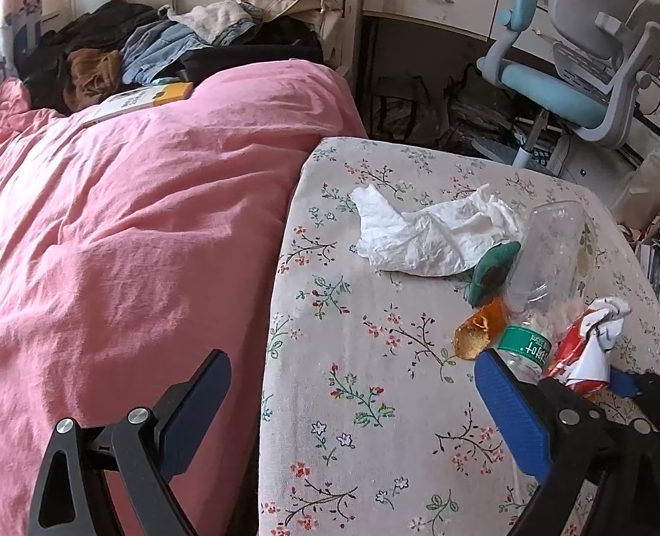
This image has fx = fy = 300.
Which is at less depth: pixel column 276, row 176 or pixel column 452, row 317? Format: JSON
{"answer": "pixel column 452, row 317"}
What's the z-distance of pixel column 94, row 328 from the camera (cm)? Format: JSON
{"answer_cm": 16.5}
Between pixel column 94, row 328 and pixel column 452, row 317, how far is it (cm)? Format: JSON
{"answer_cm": 27.6}
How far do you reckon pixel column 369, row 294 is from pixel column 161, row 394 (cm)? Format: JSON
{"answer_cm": 17.6}
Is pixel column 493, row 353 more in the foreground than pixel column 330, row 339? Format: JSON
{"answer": true}
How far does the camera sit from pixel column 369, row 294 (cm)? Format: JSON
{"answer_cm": 23.9}
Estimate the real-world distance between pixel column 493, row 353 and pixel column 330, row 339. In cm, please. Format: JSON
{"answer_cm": 13.3}
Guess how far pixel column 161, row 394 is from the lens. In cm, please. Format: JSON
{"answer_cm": 17.4}
